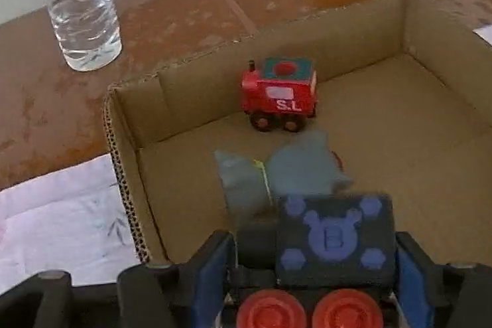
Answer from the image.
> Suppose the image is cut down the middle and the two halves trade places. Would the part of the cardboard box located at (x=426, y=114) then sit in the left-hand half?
Yes.
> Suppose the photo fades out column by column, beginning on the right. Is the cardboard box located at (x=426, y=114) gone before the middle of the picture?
Yes.
